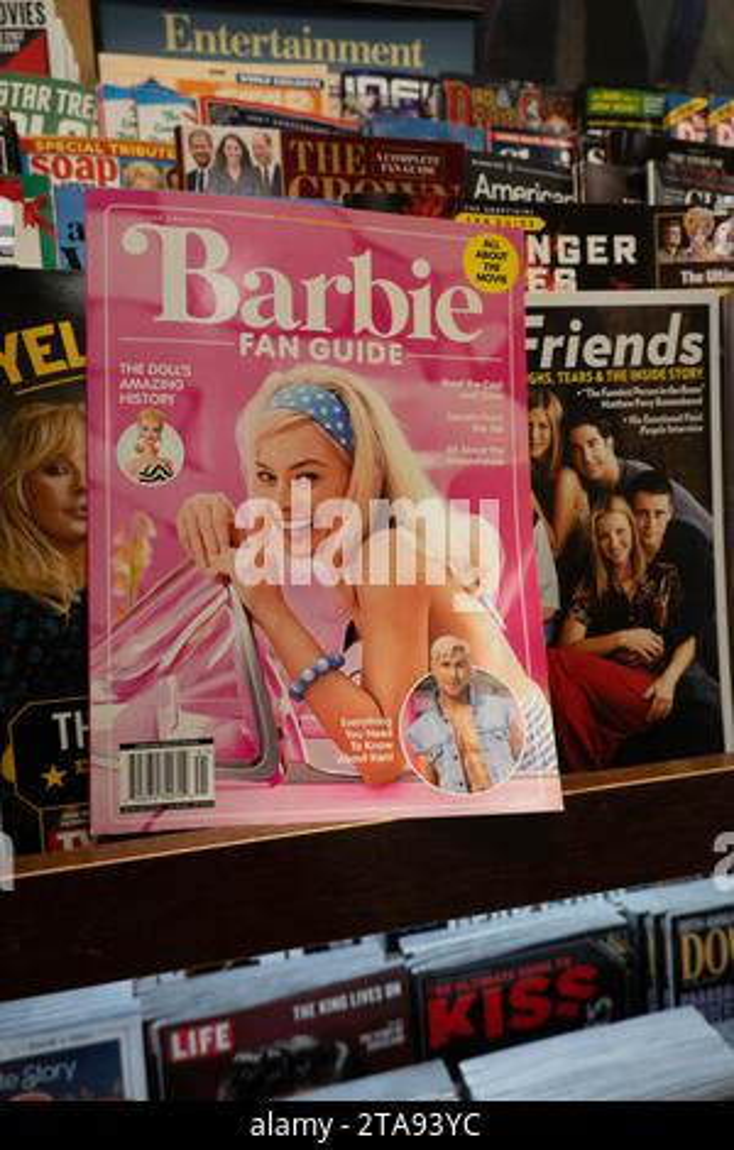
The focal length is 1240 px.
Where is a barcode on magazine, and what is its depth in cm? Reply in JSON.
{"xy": [167, 774], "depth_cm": 53.3}
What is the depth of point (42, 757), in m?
0.544
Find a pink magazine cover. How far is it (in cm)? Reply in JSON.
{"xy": [309, 519], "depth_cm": 55.7}
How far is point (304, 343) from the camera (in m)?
0.562
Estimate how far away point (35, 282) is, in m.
0.539
